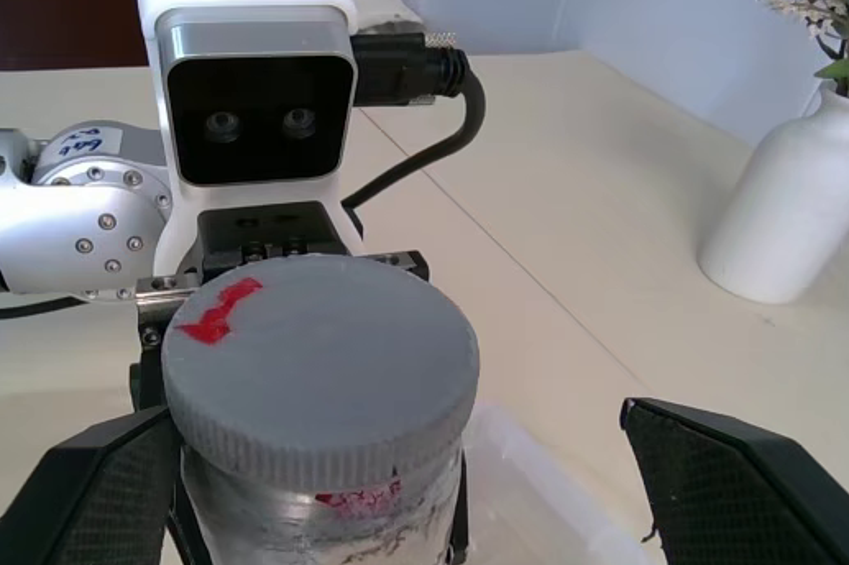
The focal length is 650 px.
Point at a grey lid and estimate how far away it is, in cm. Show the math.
Location: (337, 381)
Opposite edges: (165, 373), (478, 373)
Size in the image = 478 − 165 = 313 px
Real size ≈ 4.4 cm
Distance = focal length × real size / size in the image = 650 × 4.4 / 313 = 9.1 cm
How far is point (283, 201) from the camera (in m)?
0.169
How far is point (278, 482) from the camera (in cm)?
8.4
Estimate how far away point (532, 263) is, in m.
0.469
